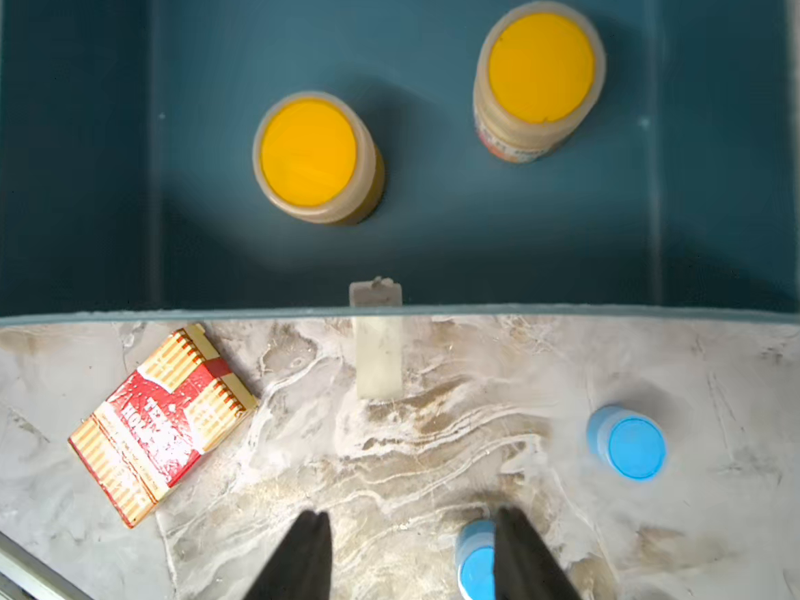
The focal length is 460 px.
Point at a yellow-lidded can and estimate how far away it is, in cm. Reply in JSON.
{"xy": [320, 169], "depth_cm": 12.7}
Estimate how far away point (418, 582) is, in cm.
27.2
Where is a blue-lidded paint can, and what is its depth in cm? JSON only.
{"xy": [624, 437], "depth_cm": 24.3}
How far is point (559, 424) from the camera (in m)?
0.278
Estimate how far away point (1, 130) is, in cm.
11.3
